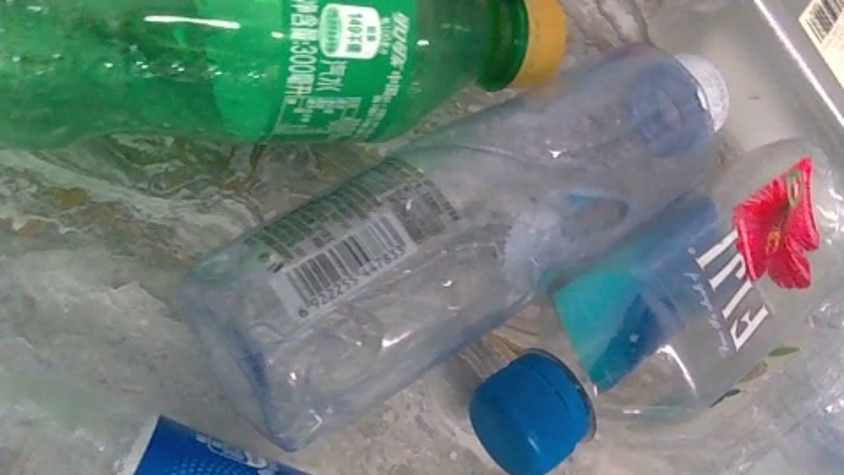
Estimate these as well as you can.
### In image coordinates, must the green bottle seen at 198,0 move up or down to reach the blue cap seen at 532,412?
down

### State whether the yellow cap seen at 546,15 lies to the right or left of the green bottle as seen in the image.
right

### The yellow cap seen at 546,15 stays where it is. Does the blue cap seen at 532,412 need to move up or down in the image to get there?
up

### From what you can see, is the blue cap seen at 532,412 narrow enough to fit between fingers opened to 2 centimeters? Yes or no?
no

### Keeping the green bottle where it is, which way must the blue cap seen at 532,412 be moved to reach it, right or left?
left

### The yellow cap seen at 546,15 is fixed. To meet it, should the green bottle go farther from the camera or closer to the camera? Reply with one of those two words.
farther

